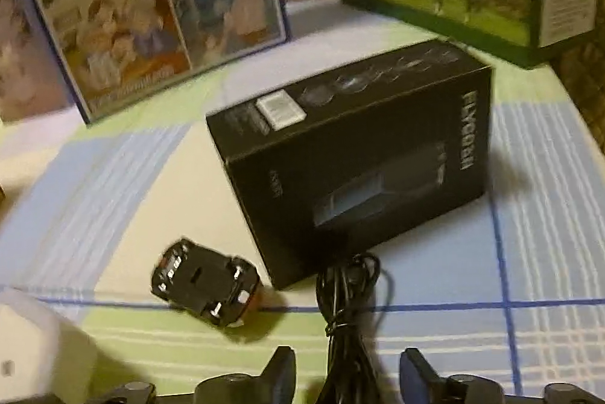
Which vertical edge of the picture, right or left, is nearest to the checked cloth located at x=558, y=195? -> Right
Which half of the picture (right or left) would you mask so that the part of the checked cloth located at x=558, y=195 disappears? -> Right
